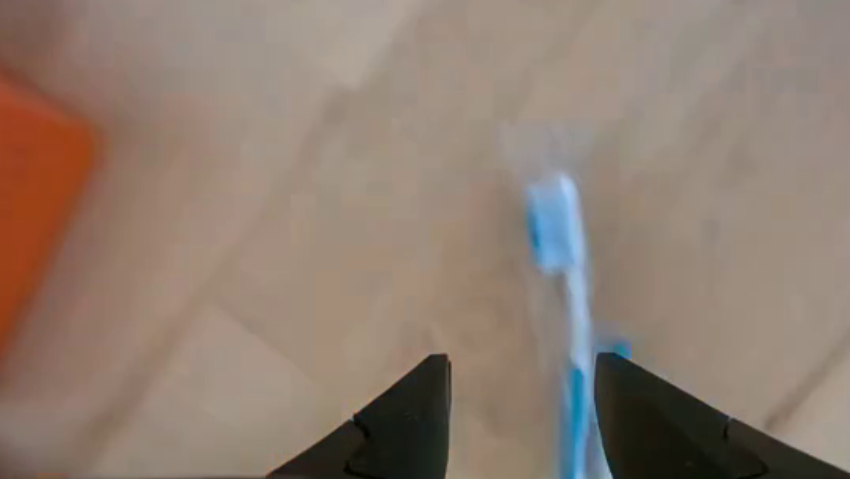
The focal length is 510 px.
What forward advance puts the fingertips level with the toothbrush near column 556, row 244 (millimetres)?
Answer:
77 mm forward.
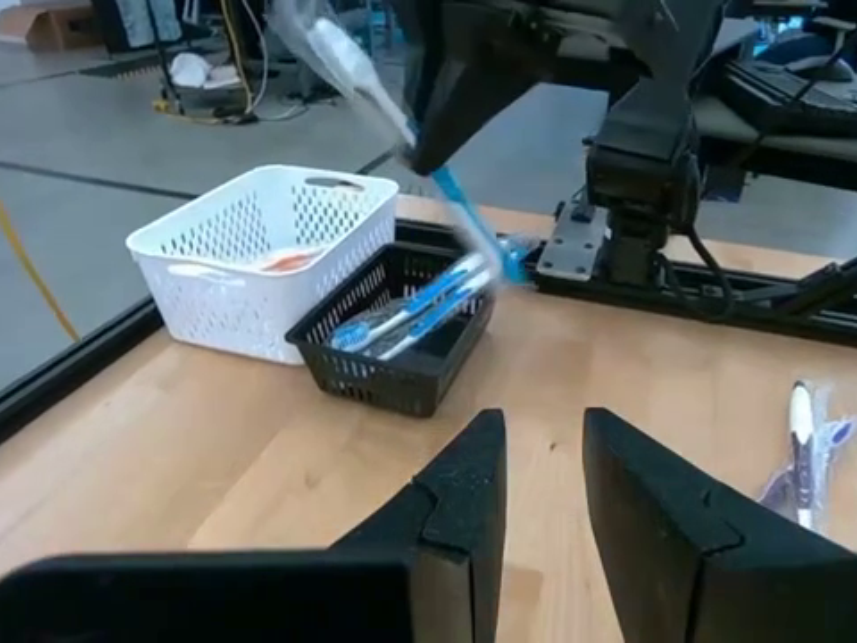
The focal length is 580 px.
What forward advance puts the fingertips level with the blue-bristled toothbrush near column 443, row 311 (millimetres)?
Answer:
310 mm forward.
